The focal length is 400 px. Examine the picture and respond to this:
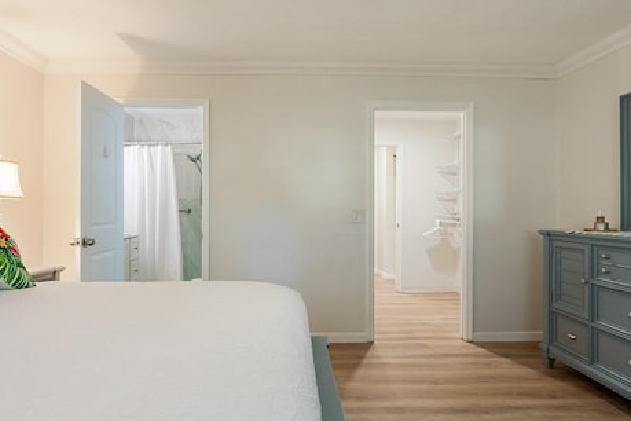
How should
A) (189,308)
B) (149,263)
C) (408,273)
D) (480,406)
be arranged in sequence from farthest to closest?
(408,273)
(149,263)
(480,406)
(189,308)

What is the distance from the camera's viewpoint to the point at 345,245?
340 cm

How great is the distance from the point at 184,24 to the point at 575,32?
2642 mm

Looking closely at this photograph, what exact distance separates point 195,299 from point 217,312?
0.23 metres

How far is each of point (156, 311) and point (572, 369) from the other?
2.94 m

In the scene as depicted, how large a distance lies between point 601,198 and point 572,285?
2.58 ft

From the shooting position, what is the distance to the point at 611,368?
2405 mm

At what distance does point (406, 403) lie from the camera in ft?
7.64

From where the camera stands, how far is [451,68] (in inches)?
134

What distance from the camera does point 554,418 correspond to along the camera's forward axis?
2224 millimetres

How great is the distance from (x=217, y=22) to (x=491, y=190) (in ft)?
8.36

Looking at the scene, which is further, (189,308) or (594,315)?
(594,315)

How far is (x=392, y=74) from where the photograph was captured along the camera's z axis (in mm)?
3396

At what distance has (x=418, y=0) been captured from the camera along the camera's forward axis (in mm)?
2369

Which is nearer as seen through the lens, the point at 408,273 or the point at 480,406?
the point at 480,406

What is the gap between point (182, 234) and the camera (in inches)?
198

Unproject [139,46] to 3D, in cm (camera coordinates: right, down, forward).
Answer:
(-132, -123, 290)

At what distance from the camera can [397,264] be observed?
569 centimetres

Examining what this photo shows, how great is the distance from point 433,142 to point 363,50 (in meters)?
2.96

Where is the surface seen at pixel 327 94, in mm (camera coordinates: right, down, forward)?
(97, -976, 3360)

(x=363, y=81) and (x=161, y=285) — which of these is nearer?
(x=161, y=285)

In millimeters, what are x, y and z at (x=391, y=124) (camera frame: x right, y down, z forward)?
(1042, -1202, 5651)

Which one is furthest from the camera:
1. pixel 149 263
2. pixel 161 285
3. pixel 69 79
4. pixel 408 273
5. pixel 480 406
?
pixel 408 273
